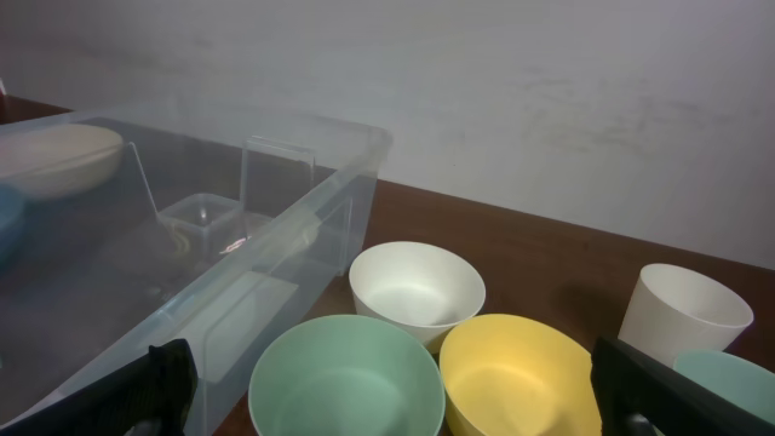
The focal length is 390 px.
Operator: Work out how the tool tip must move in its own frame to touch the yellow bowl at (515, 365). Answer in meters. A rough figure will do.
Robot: right by 0.11, then down by 0.17, then forward by 0.17
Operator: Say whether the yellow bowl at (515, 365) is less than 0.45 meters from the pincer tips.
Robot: Yes
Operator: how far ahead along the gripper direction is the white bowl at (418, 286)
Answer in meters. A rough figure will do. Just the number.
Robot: 0.27
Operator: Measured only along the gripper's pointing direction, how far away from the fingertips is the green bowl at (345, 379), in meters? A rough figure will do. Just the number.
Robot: 0.15
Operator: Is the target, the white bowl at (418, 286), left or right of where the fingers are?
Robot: right
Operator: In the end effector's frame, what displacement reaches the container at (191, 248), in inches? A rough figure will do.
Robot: left by 8, then down by 5, then forward by 12
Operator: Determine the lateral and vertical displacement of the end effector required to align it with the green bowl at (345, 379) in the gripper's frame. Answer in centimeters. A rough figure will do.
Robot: left by 3, then down by 16
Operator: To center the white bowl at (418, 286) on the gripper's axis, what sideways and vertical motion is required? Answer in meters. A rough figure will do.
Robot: right by 0.03, then down by 0.16
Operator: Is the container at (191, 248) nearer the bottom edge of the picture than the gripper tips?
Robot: No
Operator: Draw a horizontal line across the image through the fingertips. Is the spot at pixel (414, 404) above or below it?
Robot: Below
